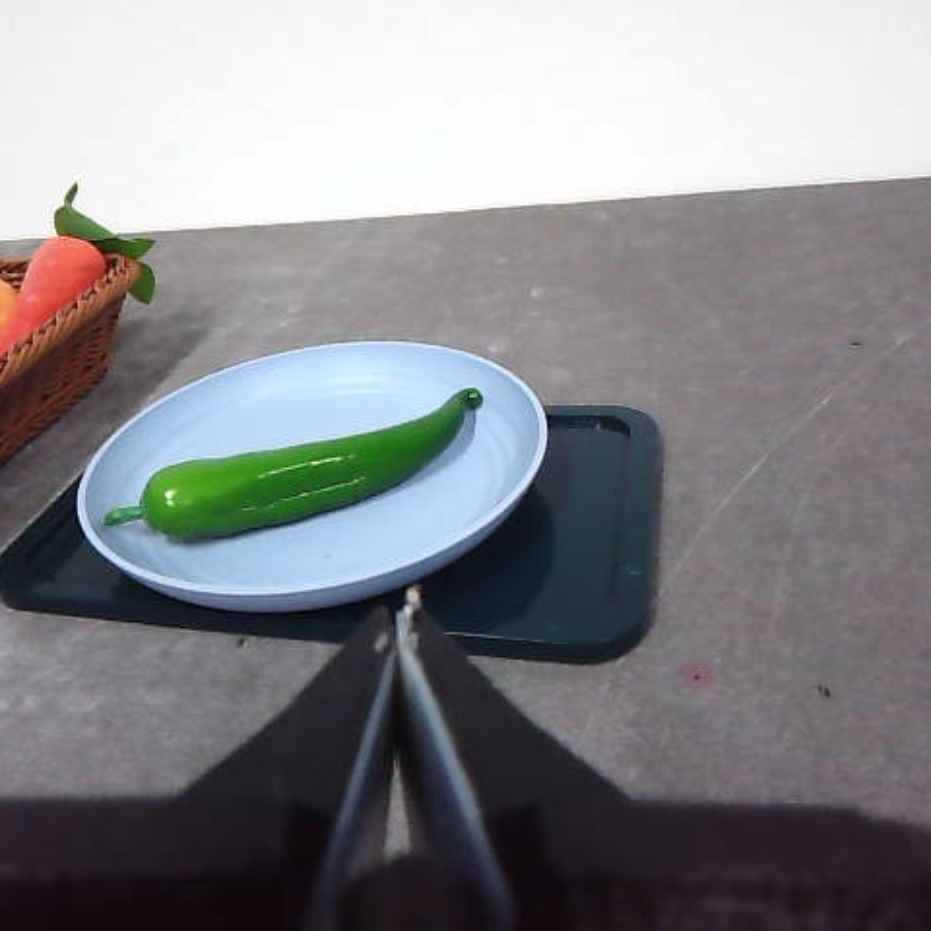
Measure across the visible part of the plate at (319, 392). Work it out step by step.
Real span ≈ 18.9 cm
Edge pixels: (79, 524), (545, 431)
Span in pixels = √((545 - 79)² + (524 - 431)²) = 475 px
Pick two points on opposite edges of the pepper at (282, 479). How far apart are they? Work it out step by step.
Real span ≈ 15.3 cm
Edge pixels: (108, 525), (455, 435)
Span in pixels = √((455 - 108)² + (525 - 435)²) = 358 px
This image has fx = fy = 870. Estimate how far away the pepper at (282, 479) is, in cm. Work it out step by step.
Depth = focal length · real span / span in pixels = 870 · 15.3 / 358 = 37.2 cm
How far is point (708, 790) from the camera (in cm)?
24.5
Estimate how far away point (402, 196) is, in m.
0.747
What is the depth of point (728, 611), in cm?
30.3
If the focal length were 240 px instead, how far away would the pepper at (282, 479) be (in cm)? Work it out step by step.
Depth = focal length · real span / span in pixels = 240 · 15.3 / 358 = 10.3 cm
